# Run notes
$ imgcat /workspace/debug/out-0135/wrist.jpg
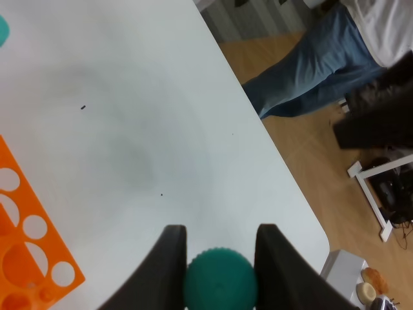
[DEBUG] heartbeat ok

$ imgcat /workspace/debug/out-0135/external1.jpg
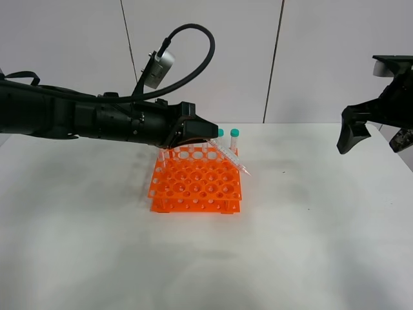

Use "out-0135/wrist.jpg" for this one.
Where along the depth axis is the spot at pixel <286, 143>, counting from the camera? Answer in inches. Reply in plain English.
Estimated at 93.8 inches.
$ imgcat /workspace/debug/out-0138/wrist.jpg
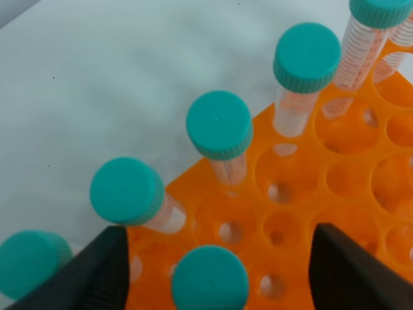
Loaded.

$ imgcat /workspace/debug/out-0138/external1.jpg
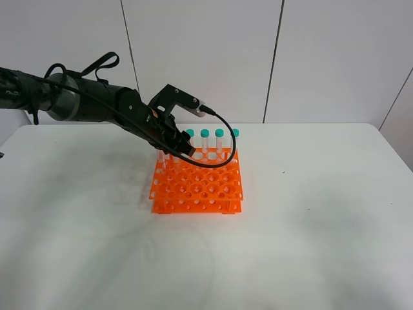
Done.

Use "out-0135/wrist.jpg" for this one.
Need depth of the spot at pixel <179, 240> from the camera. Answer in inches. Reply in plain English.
The depth is 4.3 inches.
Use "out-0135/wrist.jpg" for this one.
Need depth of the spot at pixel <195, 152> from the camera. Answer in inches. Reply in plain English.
18.0 inches, roughly.
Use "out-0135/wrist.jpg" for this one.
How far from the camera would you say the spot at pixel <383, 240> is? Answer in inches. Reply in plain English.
It's about 116.6 inches away.
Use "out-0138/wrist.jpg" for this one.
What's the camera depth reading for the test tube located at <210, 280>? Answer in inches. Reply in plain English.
4.0 inches from the camera.
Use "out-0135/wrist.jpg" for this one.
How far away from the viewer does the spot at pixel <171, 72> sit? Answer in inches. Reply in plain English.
About 19.0 inches from the camera.
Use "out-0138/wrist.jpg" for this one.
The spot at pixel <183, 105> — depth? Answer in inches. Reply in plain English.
The camera is 9.8 inches from the spot at pixel <183, 105>.
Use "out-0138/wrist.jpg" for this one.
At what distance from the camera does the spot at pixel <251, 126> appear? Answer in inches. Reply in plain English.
It's 4.8 inches away.
